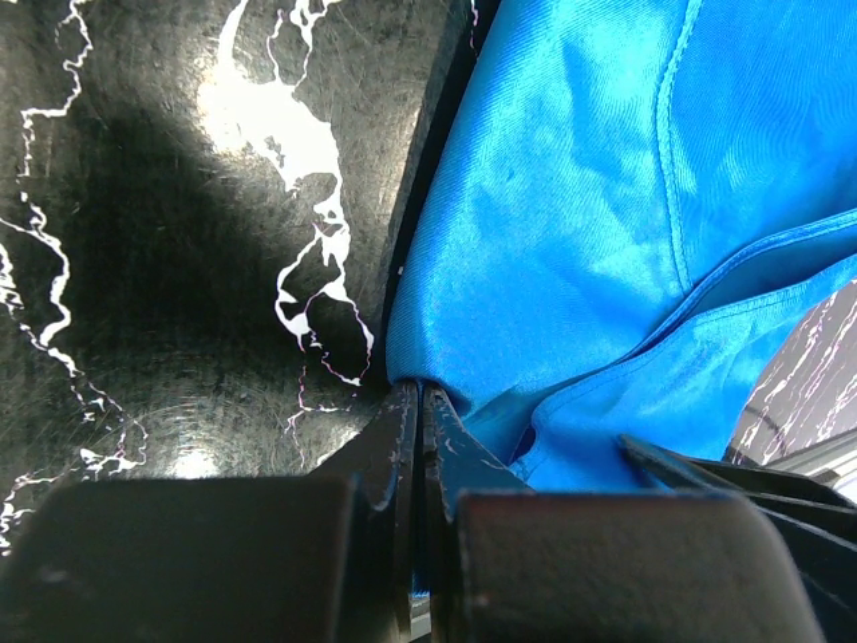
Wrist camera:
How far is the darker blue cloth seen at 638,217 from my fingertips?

9.2 cm

